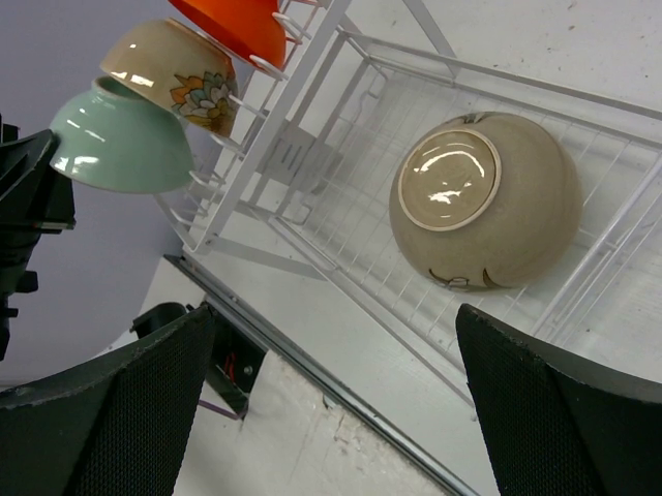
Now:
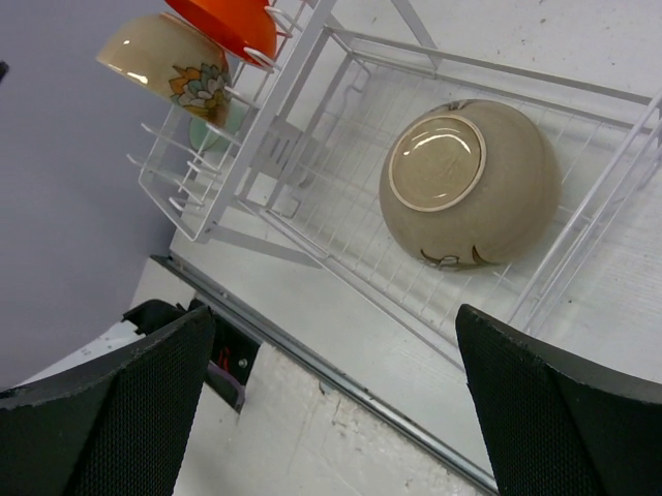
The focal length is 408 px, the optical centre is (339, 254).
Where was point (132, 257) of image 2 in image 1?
[146, 257]
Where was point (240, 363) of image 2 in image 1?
[245, 370]
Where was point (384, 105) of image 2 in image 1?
[400, 113]
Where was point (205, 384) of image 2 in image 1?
[209, 389]
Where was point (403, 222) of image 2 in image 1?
[412, 240]
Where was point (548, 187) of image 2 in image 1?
[568, 209]
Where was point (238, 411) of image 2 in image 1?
[242, 419]
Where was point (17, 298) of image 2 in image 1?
[31, 294]
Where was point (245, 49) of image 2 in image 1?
[251, 56]
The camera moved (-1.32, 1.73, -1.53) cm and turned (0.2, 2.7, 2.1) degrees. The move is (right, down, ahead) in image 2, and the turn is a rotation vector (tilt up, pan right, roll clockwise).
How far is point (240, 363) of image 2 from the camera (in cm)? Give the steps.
Match in image 1: (245, 370)
Lens distortion: small
With the camera's turn undone = (245, 370) rotated by (-0.2, -2.7, -2.1) degrees = (229, 377)
Parallax in y = 377 - 363 = 14 px
Pixels from centre = 377 - 254 = 123 px
Depth = (focal length × move down - pixels from centre × move ahead) / parallax = (408 × 1.73 - 123 × (-1.53)) / 14 = (705.84 - (-188.19)) / 14 = 894.03 / 14 = 63.9 cm
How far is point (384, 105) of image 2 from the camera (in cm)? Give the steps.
Match in image 1: (400, 113)
Lens distortion: small
With the camera's turn undone = (400, 113) rotated by (-0.2, -2.7, -2.1) degrees = (375, 114)
Parallax in x = 375 - 384 = -9 px, too small to triangulate
Depth by eye ≈ 57.8 cm
